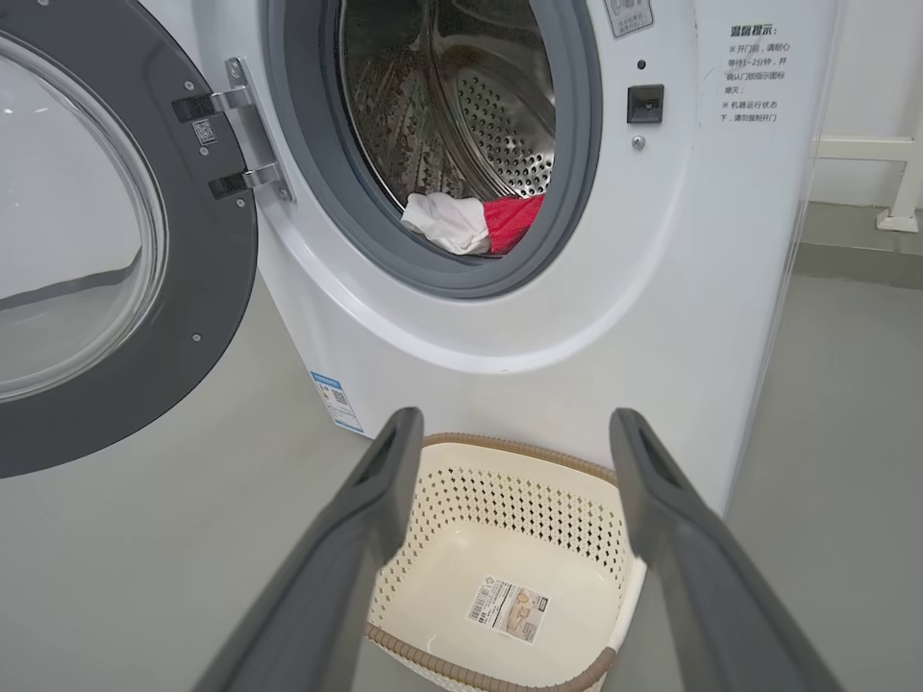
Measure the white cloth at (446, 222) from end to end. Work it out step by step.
Actual size ≈ 10.2 cm
Edge pixels: (402, 215), (488, 230)
Size in the image = √((488 − 402)² + (230 − 215)²) = 87 px
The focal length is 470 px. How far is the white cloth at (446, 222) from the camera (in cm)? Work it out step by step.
Depth = focal length × actual size ÷ size in the image = 470 × 10.2 ÷ 87 = 55.1 cm
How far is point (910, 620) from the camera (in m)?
0.468
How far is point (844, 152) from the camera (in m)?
1.020
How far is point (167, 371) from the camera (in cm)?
50.5
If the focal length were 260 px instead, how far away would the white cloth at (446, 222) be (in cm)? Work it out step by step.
Depth = focal length × actual size ÷ size in the image = 260 × 10.2 ÷ 87 = 30.5 cm
